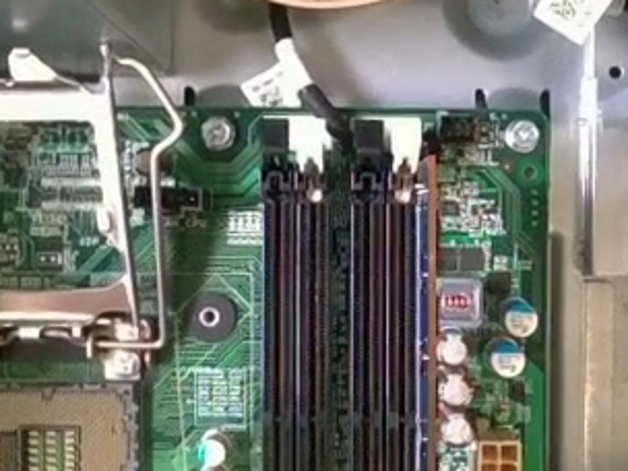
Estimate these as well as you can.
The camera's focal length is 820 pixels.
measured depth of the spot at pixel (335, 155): 7.3 inches.
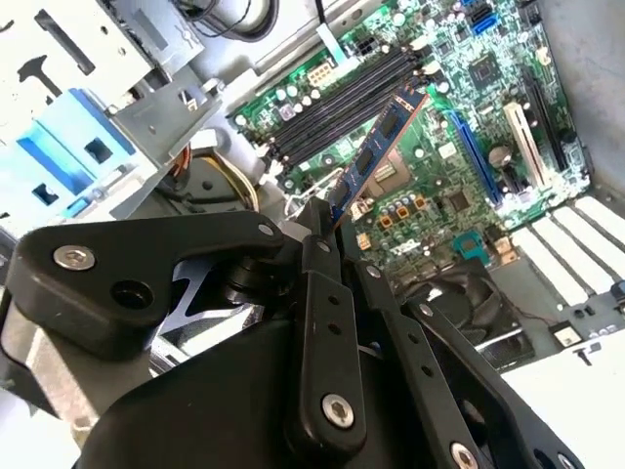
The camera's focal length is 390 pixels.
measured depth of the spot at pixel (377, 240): 15.5 inches.
